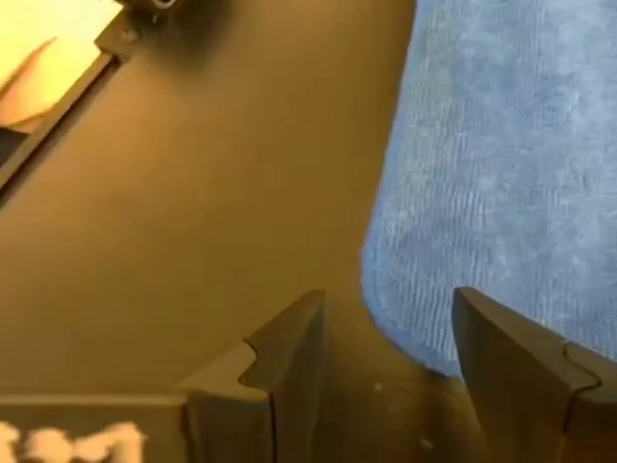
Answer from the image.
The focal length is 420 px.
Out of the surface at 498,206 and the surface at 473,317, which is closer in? the surface at 473,317
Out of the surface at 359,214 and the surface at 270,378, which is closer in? the surface at 270,378
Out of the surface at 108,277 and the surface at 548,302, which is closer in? the surface at 548,302
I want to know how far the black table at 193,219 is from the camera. approx. 14.6 centimetres
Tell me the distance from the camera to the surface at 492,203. approx. 13.3 centimetres
